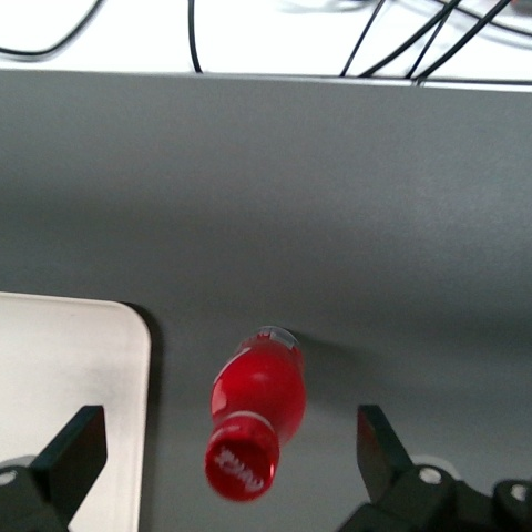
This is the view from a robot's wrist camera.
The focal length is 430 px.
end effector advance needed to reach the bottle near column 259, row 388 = 48 mm
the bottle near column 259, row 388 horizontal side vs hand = right
